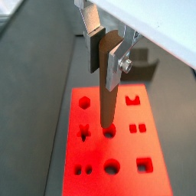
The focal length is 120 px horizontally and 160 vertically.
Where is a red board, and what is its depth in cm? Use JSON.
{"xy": [157, 138], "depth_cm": 29.8}
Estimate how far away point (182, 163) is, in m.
0.315
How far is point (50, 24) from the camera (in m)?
0.480
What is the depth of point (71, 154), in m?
0.289
